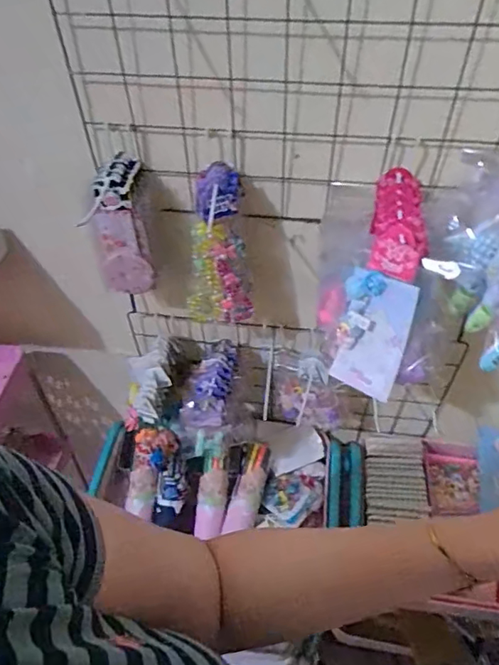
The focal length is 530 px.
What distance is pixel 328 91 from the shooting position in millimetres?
534

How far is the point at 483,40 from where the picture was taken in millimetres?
486

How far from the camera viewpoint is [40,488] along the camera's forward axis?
278 millimetres

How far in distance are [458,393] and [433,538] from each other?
568mm

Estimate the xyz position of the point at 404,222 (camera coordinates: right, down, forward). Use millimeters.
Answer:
(149, -106, 508)

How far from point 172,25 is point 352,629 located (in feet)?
3.480

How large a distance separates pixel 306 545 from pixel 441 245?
34.7 centimetres

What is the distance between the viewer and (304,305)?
2.441 ft

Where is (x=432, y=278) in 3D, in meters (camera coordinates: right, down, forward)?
(0.173, -0.051, 0.499)

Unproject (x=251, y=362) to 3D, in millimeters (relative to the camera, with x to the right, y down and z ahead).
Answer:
(3, 50, 865)

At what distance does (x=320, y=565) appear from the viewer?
1.230 ft

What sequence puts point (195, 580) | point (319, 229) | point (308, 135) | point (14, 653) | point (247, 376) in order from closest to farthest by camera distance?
1. point (14, 653)
2. point (195, 580)
3. point (308, 135)
4. point (319, 229)
5. point (247, 376)

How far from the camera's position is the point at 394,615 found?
102.6cm

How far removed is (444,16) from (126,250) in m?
0.412

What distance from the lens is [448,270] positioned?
19.64 inches

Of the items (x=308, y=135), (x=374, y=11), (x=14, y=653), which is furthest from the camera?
(x=308, y=135)

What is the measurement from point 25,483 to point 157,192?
427mm

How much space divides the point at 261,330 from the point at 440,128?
0.381 m

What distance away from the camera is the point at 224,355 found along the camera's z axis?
78.3 cm

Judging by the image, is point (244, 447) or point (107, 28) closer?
point (107, 28)

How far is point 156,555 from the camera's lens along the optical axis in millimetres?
358

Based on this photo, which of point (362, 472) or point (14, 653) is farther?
point (362, 472)

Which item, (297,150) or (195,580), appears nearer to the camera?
(195,580)
